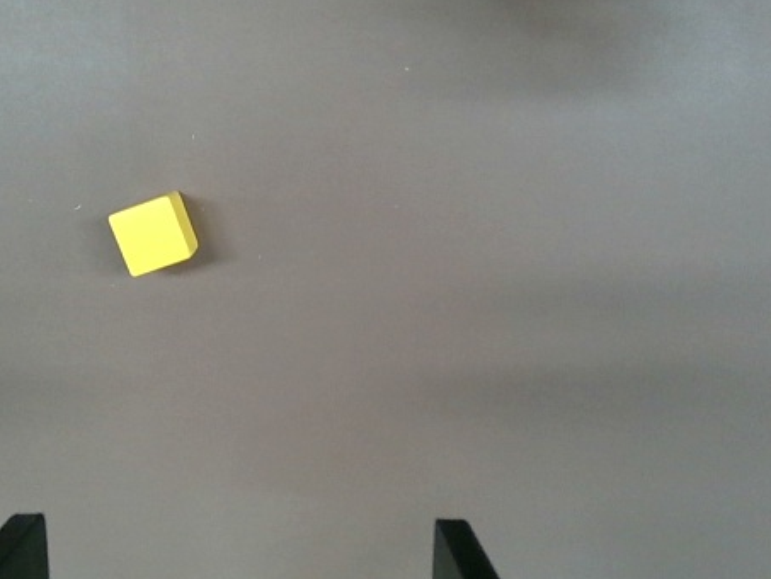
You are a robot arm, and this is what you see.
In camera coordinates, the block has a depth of 49 cm.
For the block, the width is 6 cm.
